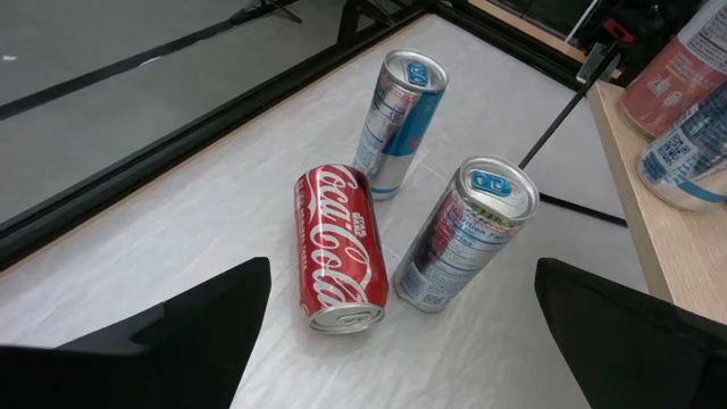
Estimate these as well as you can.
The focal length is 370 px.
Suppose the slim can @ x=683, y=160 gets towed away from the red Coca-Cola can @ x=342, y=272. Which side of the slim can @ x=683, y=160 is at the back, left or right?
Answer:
left
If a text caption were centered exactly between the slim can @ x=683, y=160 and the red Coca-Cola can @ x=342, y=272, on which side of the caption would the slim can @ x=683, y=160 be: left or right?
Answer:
right
